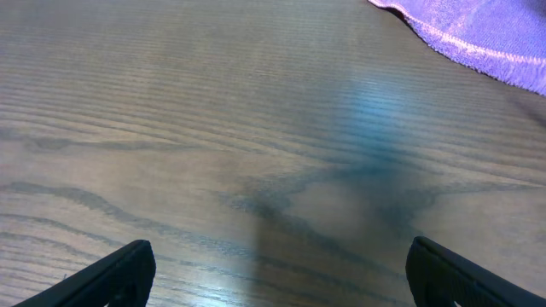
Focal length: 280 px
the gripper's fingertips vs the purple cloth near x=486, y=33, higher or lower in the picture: Lower
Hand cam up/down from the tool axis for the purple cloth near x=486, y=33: Up
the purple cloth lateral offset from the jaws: 19 cm to the right
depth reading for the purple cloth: 24 cm
